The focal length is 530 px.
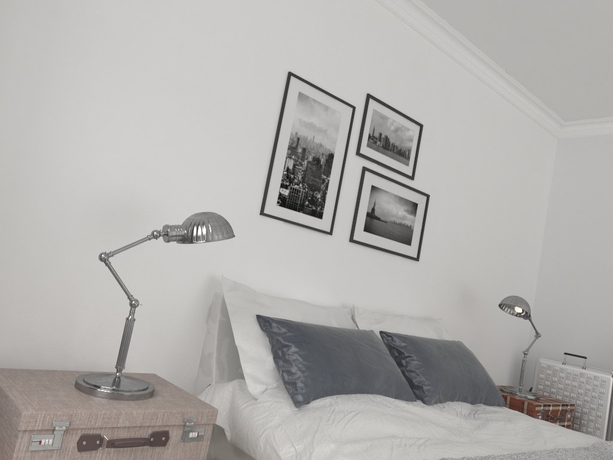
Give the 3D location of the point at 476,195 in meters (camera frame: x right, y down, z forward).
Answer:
(1.37, -0.28, 4.25)

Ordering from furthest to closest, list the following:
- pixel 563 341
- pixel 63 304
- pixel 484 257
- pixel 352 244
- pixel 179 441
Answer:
pixel 563 341, pixel 484 257, pixel 352 244, pixel 63 304, pixel 179 441

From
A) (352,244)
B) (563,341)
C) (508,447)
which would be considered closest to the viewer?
(508,447)

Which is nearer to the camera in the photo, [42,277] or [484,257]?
[42,277]

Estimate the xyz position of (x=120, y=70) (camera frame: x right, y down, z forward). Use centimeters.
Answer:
(-81, -70, 232)

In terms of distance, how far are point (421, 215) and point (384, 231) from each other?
42 centimetres

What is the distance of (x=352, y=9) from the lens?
128 inches

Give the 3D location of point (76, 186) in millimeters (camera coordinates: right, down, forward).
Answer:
(-960, -182, 2220)

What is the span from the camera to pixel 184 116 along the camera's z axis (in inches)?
99.5

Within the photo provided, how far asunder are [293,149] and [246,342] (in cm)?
114

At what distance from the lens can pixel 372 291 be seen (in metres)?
3.48

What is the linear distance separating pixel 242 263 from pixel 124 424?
4.05ft

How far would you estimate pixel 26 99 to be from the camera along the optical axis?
81.9 inches

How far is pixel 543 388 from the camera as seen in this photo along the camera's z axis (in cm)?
445

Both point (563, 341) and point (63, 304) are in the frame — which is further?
point (563, 341)

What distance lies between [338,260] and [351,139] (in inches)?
29.6

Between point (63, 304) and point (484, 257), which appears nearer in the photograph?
point (63, 304)

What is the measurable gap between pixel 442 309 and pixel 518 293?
3.82 ft

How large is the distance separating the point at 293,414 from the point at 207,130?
139 centimetres

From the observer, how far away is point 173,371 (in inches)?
101

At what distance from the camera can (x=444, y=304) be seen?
13.2 ft

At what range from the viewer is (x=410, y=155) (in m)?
3.66

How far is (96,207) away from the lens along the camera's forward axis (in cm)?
228
